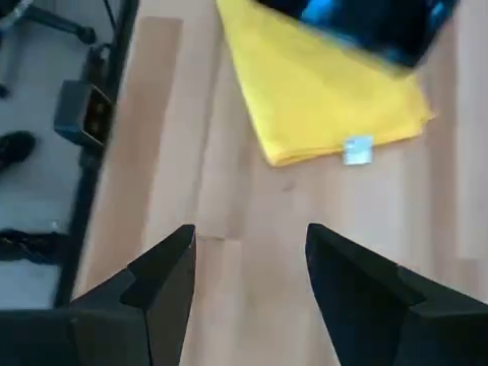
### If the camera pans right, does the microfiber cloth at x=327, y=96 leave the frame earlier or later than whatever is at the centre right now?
later

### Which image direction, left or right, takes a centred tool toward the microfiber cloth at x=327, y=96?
right

